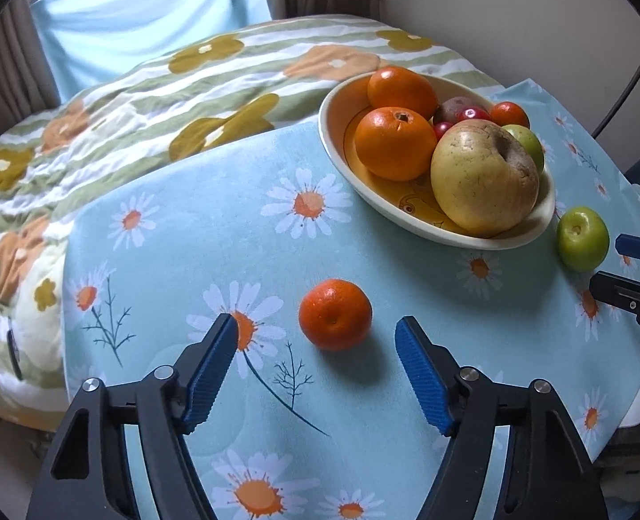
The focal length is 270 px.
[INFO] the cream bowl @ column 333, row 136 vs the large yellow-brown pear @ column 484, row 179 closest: The large yellow-brown pear
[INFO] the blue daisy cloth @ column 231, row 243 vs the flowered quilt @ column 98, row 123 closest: The blue daisy cloth
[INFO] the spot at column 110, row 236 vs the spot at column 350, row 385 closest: The spot at column 350, row 385
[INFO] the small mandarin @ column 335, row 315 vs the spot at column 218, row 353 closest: The spot at column 218, row 353
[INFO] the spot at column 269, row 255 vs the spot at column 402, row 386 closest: The spot at column 402, row 386
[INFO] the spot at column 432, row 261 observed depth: 16.8 cm
